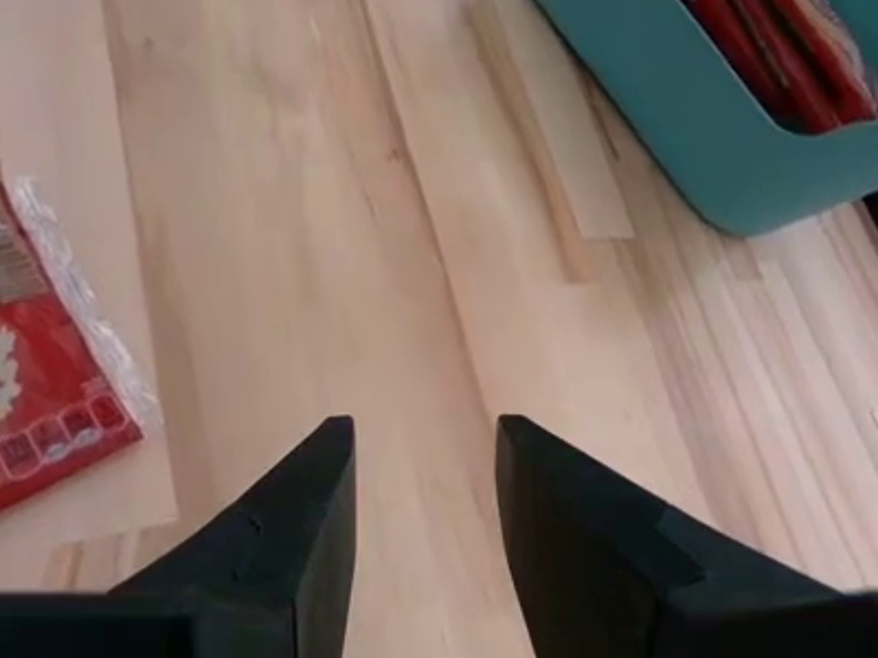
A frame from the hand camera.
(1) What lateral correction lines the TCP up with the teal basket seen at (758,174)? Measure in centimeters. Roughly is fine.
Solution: Right 20 centimetres
